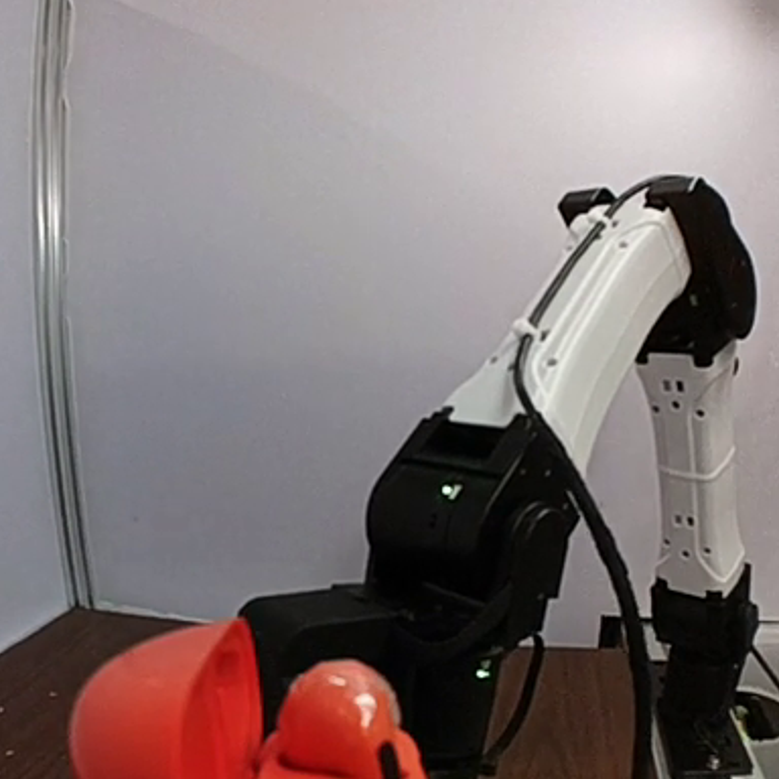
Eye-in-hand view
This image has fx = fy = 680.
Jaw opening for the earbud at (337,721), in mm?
14 millimetres
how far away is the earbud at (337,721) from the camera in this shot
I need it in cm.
7.6 centimetres
